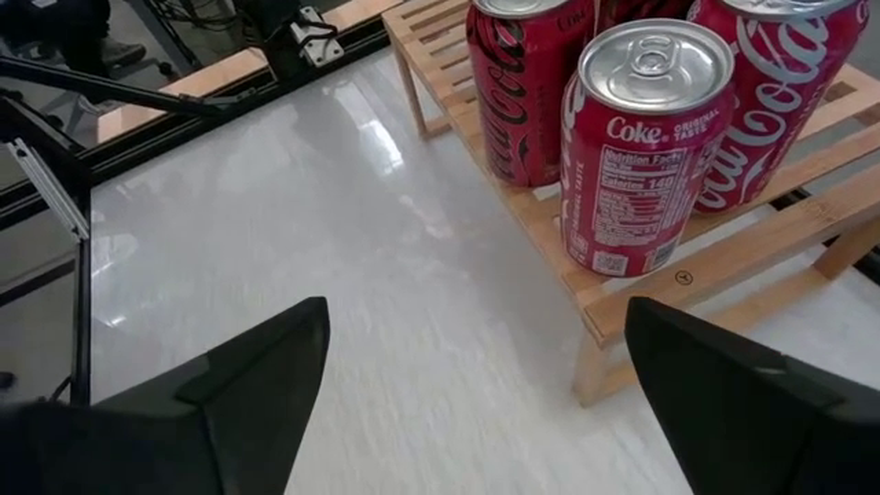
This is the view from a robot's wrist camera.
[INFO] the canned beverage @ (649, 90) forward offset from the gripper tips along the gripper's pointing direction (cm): 7.7
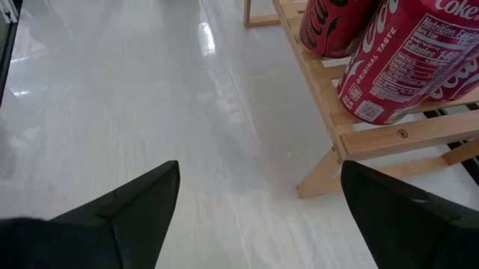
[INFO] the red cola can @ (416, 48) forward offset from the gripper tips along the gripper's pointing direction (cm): 5.8
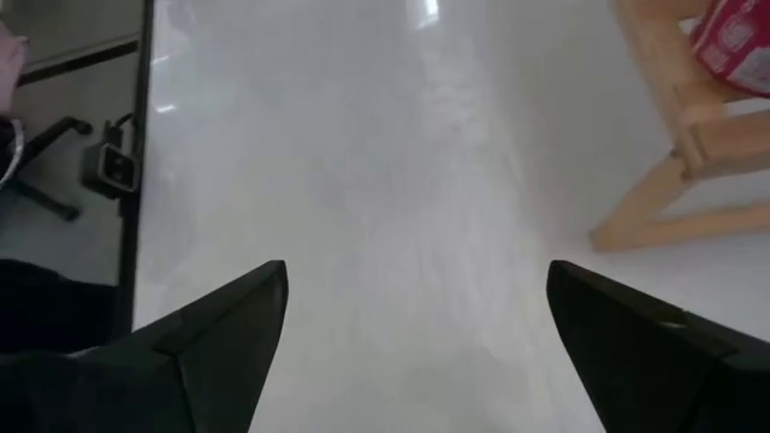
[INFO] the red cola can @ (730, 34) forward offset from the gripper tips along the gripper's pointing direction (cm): 8.6
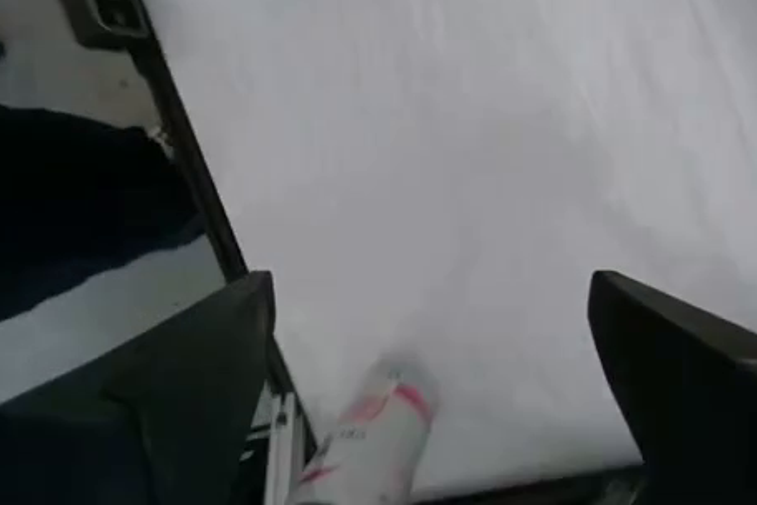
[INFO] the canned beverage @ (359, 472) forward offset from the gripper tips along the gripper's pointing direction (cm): 11.9
